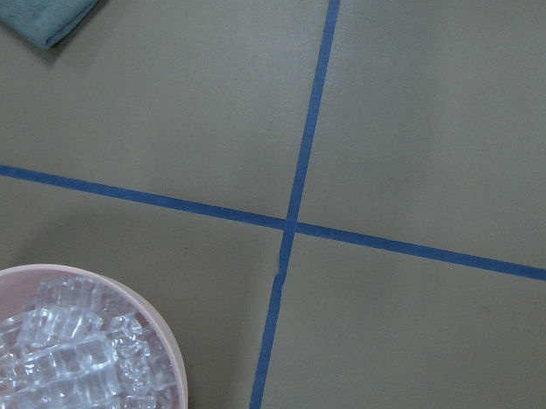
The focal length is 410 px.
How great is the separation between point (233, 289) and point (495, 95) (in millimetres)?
300

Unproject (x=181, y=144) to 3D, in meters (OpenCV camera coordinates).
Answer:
(-0.086, -0.056, 0.381)

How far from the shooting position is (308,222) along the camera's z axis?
37.0cm

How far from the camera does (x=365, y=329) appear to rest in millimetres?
360

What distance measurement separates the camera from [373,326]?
1.180 ft

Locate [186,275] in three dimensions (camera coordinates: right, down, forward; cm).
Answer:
(-7.9, 6.5, 37.0)

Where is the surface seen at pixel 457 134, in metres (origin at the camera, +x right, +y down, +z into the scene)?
(0.169, -0.064, 0.372)

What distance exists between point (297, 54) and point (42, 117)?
0.825 ft

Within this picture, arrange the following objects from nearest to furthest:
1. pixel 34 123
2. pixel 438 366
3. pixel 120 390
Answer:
pixel 120 390
pixel 438 366
pixel 34 123

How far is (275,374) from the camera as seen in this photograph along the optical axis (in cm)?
35.9

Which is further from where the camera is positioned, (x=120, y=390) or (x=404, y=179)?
(x=404, y=179)

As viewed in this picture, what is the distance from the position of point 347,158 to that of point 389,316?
14.8cm

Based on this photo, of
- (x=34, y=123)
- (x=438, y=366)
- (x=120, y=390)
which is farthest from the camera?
(x=34, y=123)

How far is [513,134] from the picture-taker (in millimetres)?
370

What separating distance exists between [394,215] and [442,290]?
7.8cm

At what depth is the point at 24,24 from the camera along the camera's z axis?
378 mm

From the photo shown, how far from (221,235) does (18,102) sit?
23.6 cm

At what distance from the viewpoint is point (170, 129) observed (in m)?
0.383

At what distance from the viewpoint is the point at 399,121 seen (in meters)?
0.375

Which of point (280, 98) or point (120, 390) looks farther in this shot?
point (280, 98)

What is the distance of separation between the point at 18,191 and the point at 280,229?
0.819ft

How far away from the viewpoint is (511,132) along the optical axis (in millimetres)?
370

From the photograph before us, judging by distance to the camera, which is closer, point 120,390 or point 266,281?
point 120,390
